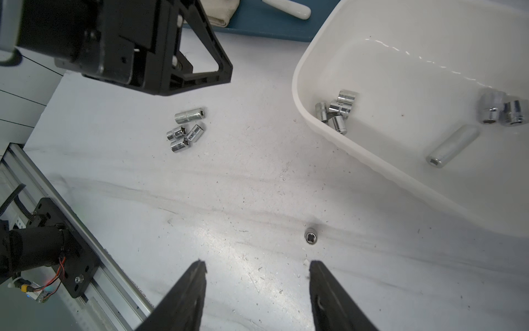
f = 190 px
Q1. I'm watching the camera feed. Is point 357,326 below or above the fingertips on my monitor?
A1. below

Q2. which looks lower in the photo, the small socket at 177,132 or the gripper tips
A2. the gripper tips

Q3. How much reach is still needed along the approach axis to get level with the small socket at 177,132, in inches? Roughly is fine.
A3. about 9 inches

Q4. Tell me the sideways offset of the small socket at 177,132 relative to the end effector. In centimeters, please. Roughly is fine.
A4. left by 14 centimeters

